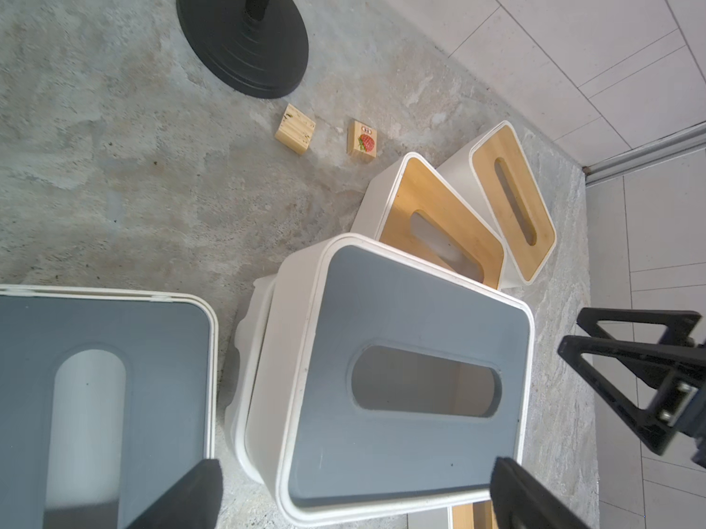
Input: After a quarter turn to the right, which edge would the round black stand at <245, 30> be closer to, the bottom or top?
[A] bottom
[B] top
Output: [B]
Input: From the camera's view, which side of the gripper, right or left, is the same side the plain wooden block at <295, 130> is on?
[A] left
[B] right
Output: [A]
